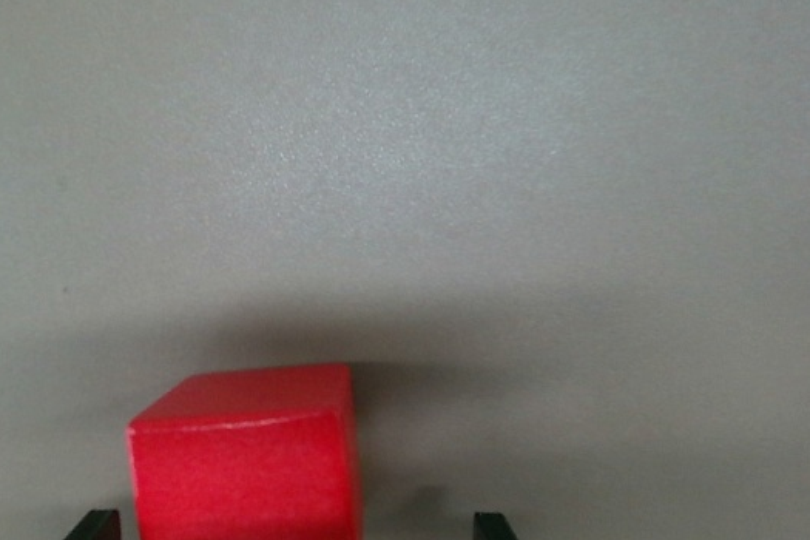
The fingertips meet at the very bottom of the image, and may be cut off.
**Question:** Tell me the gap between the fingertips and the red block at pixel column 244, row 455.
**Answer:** Approximately 5.5 centimetres.

